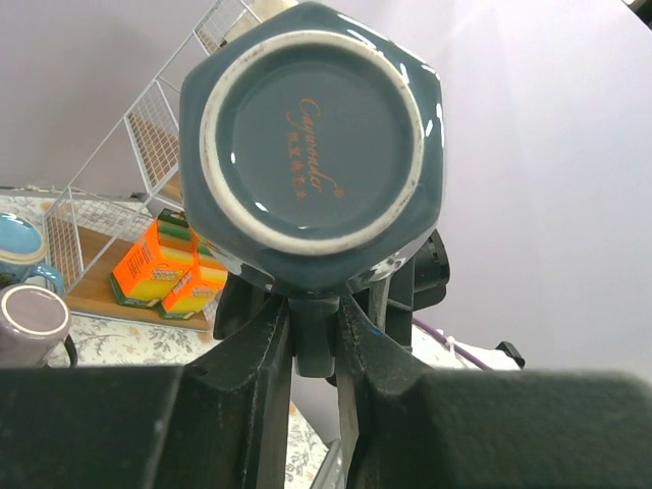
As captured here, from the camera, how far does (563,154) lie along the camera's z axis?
715mm

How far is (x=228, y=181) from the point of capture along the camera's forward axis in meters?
0.09

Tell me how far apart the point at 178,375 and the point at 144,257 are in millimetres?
665

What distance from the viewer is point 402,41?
79.1 centimetres

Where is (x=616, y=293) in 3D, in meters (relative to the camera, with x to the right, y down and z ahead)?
(0.535, 0.082, 0.707)

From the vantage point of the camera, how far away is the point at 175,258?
2.133 feet

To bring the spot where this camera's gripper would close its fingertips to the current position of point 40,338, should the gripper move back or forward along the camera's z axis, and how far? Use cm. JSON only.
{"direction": "forward", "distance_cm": 28.4}

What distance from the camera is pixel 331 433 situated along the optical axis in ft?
2.93

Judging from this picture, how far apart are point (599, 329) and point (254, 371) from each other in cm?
84.3

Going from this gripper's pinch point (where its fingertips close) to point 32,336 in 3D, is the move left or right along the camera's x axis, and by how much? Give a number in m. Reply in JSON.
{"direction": "left", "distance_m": 0.308}

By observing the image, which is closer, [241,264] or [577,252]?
[241,264]

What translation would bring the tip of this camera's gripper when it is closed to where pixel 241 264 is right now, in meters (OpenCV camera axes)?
(-0.016, -0.014, -0.056)

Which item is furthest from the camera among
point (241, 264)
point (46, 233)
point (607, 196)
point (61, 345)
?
point (607, 196)

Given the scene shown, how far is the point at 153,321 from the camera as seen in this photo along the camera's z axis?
2.281ft

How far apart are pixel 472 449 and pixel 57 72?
722mm

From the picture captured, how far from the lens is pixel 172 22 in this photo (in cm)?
63.9

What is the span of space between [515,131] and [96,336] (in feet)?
2.61

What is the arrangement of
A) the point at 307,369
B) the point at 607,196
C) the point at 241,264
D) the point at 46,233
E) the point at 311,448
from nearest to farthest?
the point at 241,264
the point at 307,369
the point at 46,233
the point at 607,196
the point at 311,448

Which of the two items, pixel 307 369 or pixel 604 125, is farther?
pixel 604 125

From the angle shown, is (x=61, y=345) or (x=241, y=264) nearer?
(x=241, y=264)

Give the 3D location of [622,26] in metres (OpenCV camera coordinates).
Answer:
(0.516, -0.374, 0.669)

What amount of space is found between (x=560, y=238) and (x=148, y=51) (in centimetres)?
79.2

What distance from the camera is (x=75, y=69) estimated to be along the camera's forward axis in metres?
0.59

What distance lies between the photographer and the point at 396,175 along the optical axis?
0.08 metres

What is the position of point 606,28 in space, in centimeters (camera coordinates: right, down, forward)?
(49.4, -37.7, 67.7)

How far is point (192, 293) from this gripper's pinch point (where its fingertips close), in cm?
59.3

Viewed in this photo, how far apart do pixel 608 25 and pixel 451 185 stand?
1.195ft
